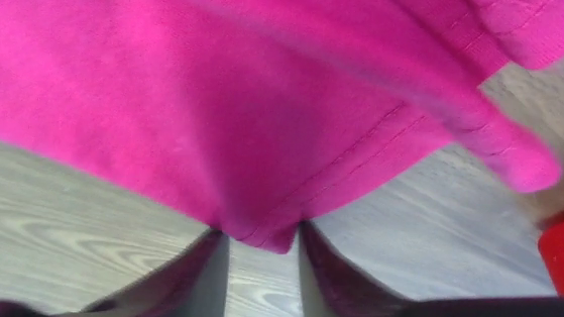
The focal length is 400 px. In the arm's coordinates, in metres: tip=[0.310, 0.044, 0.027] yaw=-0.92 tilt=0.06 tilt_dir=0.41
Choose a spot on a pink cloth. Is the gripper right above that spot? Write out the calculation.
Pink cloth: at (248, 78)
Where the gripper would land: (262, 228)
Gap right in the image ≈ -0.001 m
Gap up in the image ≈ 0.068 m
Image right, in the arm's axes = (cos(yaw), sin(yaw)) = (cos(-0.92), sin(-0.92)) = (0.606, -0.796)
Image up, in the arm's axes = (-sin(yaw), cos(yaw)) = (0.796, 0.606)
Move = gap right × image right + gap up × image up = -0.001 × (0.606, -0.796) + 0.068 × (0.796, 0.606) = (0.054, 0.042) m
New position = tip + move = (0.310, 0.044) + (0.054, 0.042) = (0.364, 0.086) m
Length of the move = √(0.054² + 0.042²) = 0.068 m
Lined up (within 0.02 m)? 0.068 ≥ 0.02, so no
